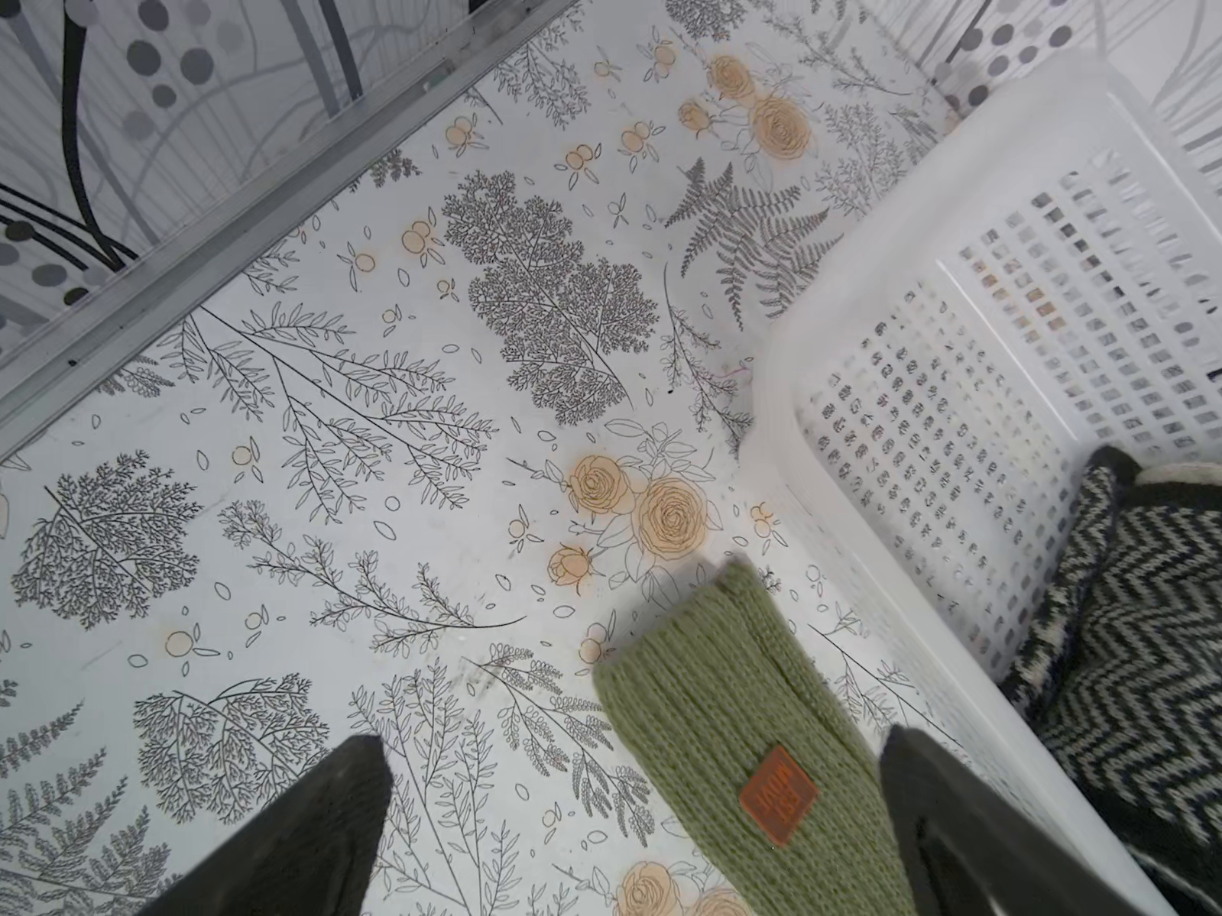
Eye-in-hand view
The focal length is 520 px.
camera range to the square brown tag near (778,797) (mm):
248
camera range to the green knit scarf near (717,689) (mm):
249
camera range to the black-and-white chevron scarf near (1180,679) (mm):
233
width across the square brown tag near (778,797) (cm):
3.2
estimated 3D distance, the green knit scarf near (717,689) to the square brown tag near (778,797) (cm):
5.6
